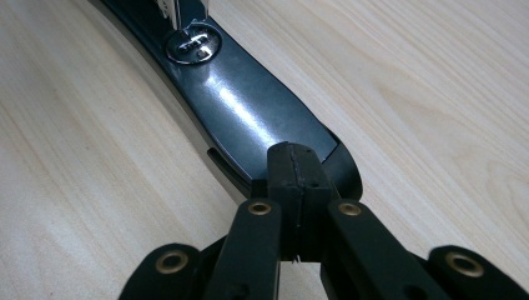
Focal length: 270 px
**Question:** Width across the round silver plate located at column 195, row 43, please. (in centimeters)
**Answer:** Around 2.7 cm.

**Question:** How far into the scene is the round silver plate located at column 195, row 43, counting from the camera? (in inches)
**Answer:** Around 5.2 in.

